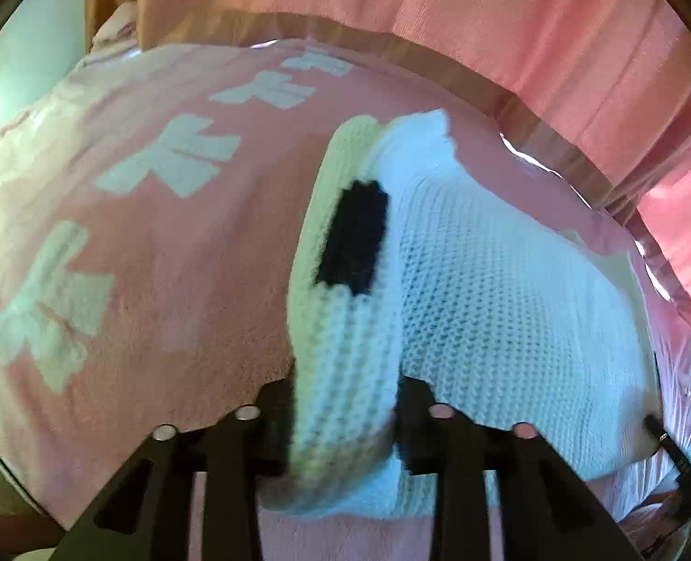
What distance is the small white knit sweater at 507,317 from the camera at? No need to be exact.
Approximately 0.15 m.
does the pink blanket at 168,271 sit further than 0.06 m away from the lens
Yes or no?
Yes.
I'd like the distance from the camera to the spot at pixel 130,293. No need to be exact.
Approximately 0.12 m.
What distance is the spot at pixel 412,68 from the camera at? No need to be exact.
Approximately 0.37 m.
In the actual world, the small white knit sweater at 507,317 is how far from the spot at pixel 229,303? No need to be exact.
Approximately 0.16 m.
